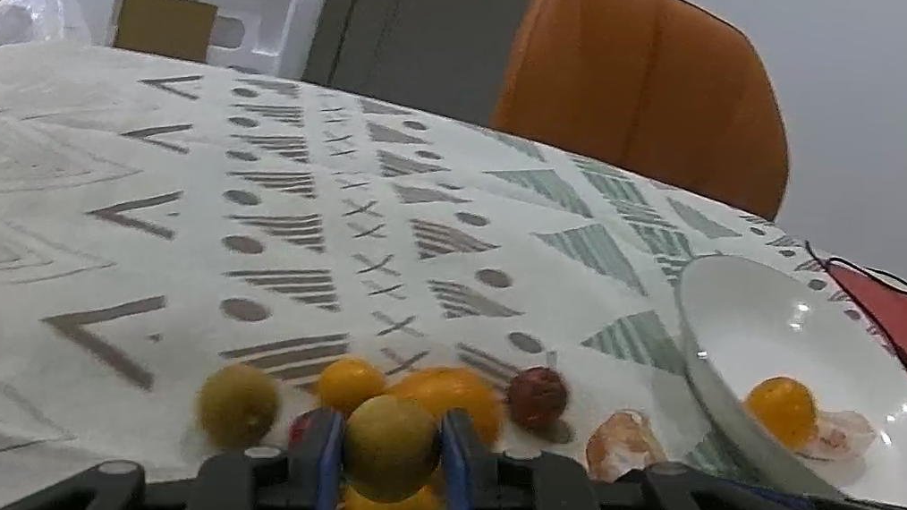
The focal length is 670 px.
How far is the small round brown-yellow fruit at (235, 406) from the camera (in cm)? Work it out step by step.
Physical size ≈ 2.6 cm
Opposite edges: (197, 406), (278, 406)
Apparent size = 278 - 197 = 81 px
Depth = focal length * physical size / apparent size = 670 * 2.6 / 81 = 21.5 cm
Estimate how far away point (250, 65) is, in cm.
161.5
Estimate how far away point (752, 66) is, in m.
0.81
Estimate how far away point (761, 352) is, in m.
0.36
